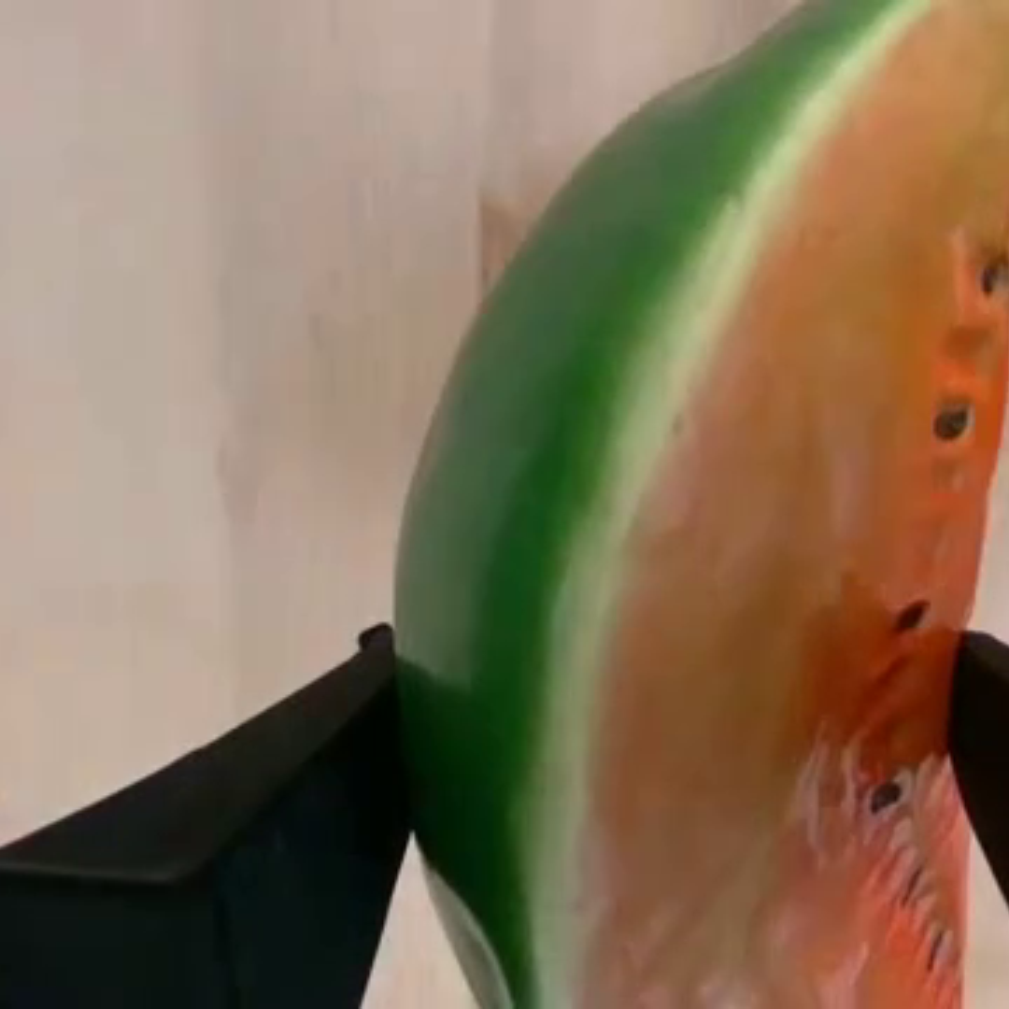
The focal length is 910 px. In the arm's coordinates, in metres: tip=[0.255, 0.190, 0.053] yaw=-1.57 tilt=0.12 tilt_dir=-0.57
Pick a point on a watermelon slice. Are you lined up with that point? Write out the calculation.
Watermelon slice: pixel (699, 533)
Going straight down, the gripper lands at: (697, 666)
Error right in the image ≈ -0.006 m
Error up in the image ≈ 0.025 m
Image right, in the arm's axes = (cos(yaw), sin(yaw)) = (cos(-1.57), sin(-1.57)) = (0.001, -1.000)
Image up, in the arm's axes = (-sin(yaw), cos(yaw)) = (1.000, 0.001)
Move = error right * image right + error up * image up = -0.006 * (0.001, -1.000) + 0.025 * (1.000, 0.001) = (0.025, 0.006) m
New position = tip + move = (0.255, 0.190) + (0.025, 0.006) = (0.280, 0.196) m
Distance to move = sqrt(0.025^2 + 0.006^2) = 0.026 m
Lined up (within 0.02 m)? 0.026 >= 0.02, so no
